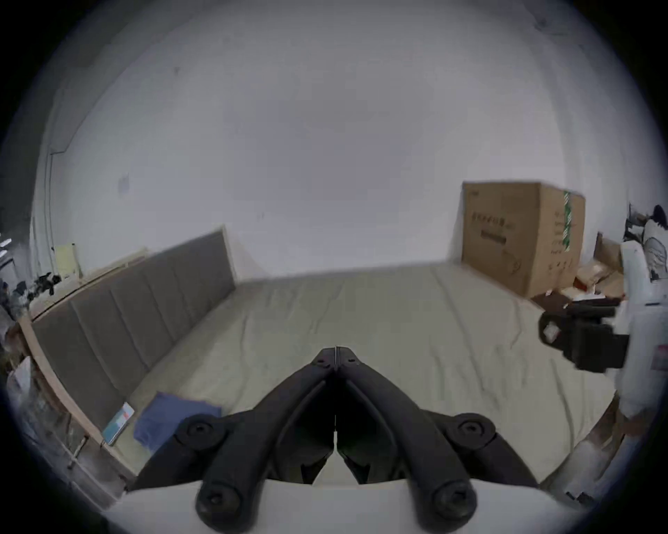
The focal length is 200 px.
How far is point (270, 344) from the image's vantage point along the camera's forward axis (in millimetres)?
593

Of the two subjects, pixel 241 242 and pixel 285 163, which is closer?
pixel 285 163

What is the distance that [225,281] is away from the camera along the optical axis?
3.410ft

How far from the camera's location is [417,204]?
104.8 centimetres

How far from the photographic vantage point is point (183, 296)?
0.691m

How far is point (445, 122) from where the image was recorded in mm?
850

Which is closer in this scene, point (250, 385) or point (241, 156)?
point (250, 385)

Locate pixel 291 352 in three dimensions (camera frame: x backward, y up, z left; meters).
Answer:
(-0.553, -0.254, 0.128)

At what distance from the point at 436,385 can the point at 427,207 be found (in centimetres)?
97.9

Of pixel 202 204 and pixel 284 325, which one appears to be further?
pixel 202 204

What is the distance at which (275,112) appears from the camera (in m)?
0.880

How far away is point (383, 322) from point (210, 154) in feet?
4.423

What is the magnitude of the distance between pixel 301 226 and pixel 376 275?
1.653 ft

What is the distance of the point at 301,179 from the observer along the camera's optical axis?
40.27 inches

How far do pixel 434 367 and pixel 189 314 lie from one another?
939mm

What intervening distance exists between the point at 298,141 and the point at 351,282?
0.833 m

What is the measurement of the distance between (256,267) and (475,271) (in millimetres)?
1311

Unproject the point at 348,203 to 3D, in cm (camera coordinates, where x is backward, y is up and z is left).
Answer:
(-106.3, 36.0, -8.0)

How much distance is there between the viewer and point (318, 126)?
0.914 meters

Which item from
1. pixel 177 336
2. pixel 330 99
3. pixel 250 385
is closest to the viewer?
pixel 250 385

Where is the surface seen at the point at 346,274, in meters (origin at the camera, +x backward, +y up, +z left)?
(-1.124, -0.038, -0.066)

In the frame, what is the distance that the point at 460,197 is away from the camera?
1.014m

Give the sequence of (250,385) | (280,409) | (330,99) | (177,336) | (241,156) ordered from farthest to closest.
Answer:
(241,156) > (330,99) > (177,336) > (250,385) > (280,409)
